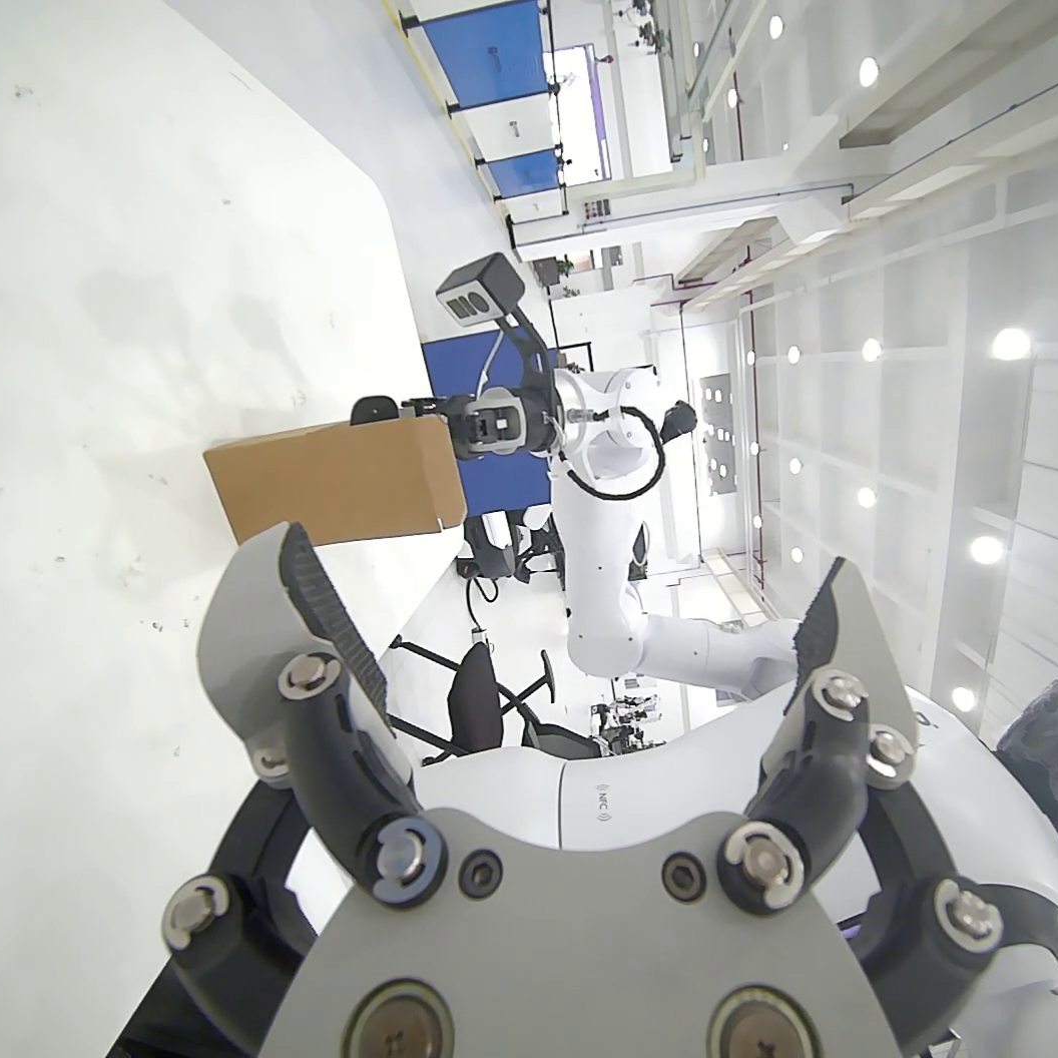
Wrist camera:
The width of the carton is nine centimetres.
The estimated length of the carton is seventeen centimetres.
